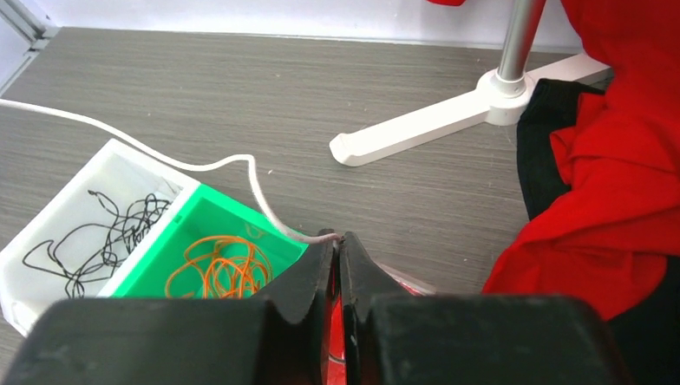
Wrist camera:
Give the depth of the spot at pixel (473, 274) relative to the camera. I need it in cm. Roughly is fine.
32 cm.

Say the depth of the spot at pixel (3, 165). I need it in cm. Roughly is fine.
48 cm.

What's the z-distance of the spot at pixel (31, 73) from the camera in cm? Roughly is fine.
57 cm.

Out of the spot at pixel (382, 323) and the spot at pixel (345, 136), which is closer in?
The spot at pixel (382, 323).

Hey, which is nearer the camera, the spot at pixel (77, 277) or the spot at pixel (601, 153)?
The spot at pixel (601, 153).

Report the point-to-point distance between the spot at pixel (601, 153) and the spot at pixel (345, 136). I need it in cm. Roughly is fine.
22 cm.

